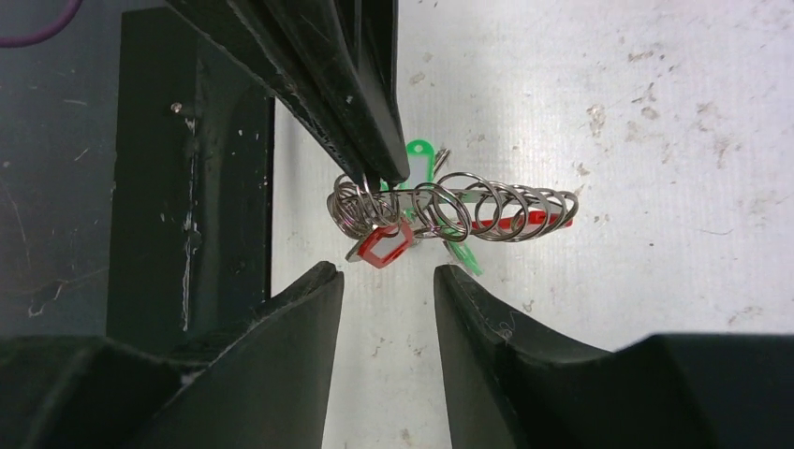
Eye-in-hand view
How far would my fingertips travel in a straight line to get to the red tag near (x=381, y=248)? Report lengths in mm. approximately 9 millimeters
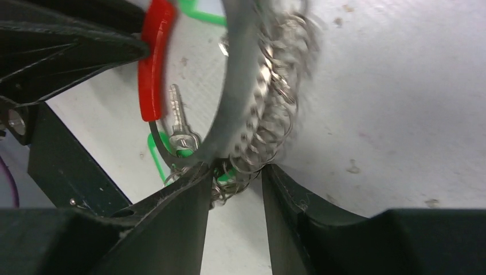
How far would my fingertips travel in a straight line to get to the silver key near (x=184, y=140)? Report lengths in mm. approximately 46 millimeters
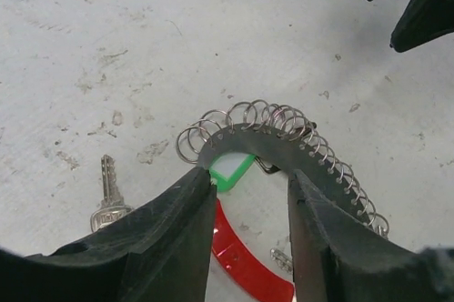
How far would my fingertips travel in a straight line to get to the green tag near (x=230, y=166)? Report lengths in mm. approximately 106 millimeters
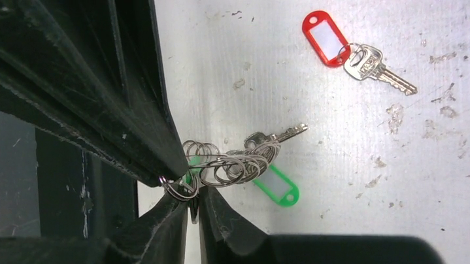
How far would my fingertips travel in a straight line to get to the red tag near (x=320, y=29)? Report lengths in mm. approximately 173 millimeters
